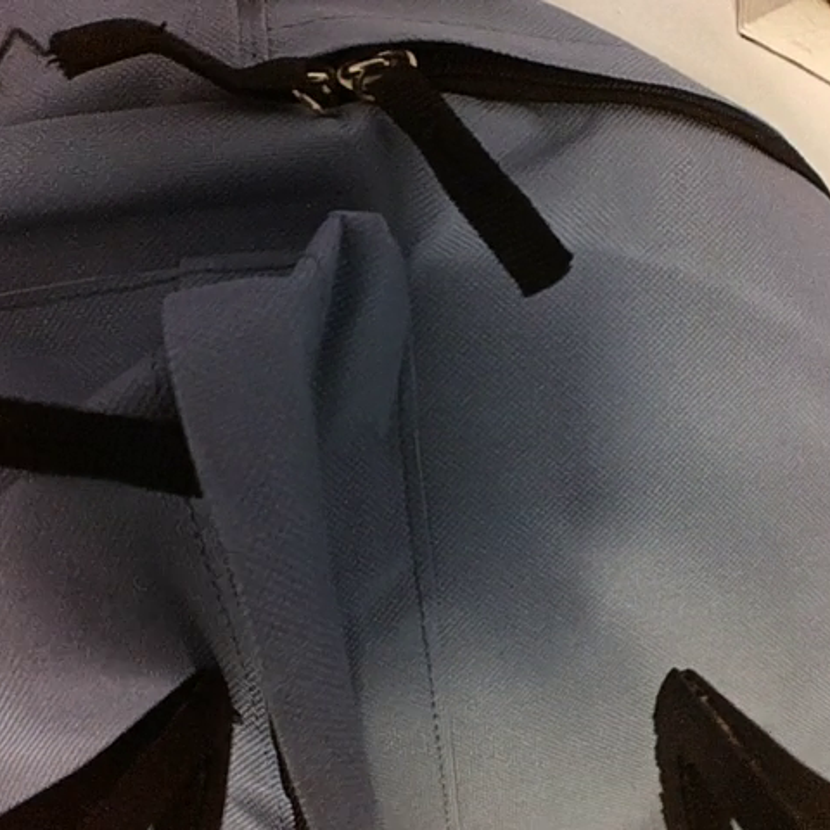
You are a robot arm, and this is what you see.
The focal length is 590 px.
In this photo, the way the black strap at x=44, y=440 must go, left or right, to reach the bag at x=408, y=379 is right.
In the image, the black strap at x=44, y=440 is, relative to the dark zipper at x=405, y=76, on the left.
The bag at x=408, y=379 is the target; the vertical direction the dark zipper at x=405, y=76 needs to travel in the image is down.
